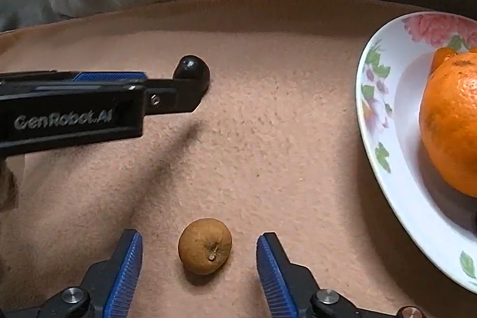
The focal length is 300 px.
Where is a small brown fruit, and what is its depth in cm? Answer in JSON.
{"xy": [204, 253], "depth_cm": 13.1}
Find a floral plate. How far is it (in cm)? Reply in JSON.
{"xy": [389, 158], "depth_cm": 11.7}
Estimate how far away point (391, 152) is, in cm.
11.9
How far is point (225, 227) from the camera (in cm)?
13.9
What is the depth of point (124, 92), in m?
0.099
